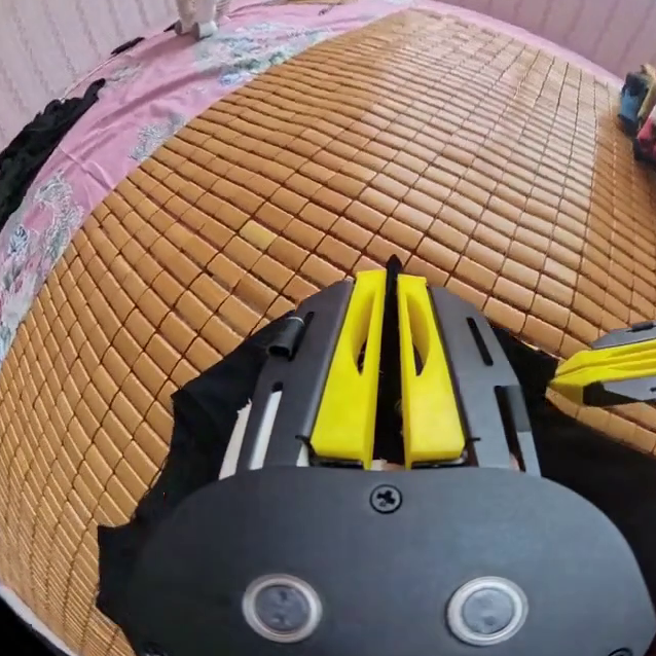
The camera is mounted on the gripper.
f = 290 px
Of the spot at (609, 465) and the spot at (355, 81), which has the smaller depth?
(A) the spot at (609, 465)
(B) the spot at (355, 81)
A
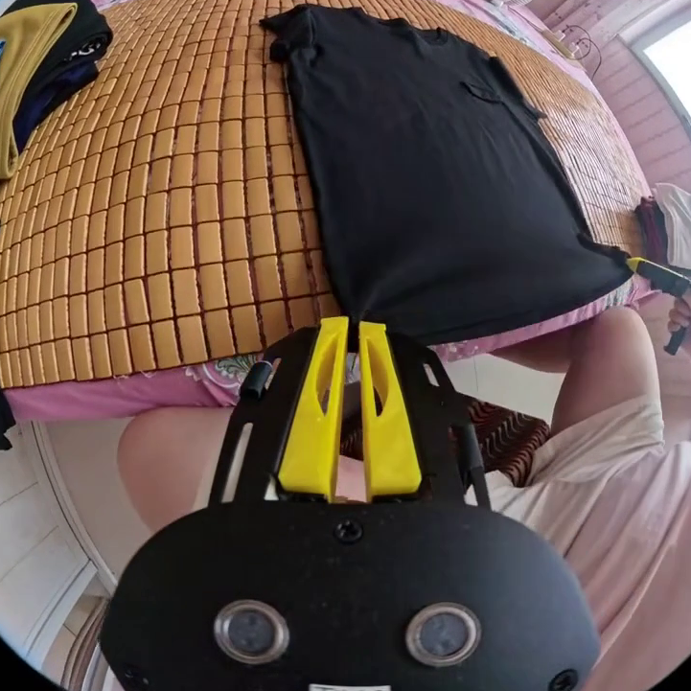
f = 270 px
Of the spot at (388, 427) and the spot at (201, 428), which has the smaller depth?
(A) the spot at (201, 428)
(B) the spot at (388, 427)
B
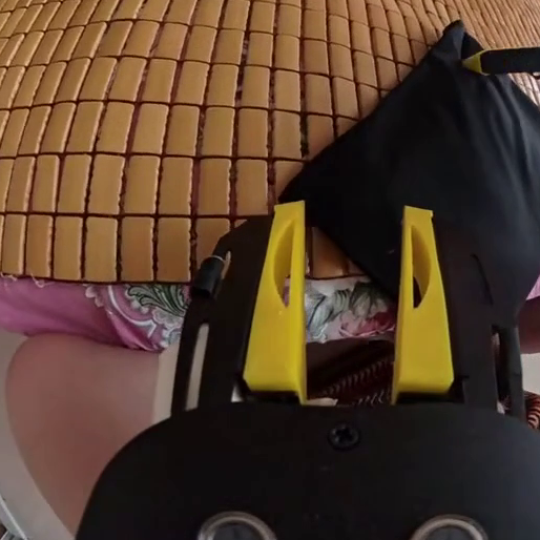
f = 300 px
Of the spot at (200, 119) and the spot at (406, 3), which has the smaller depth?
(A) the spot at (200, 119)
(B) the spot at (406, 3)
A
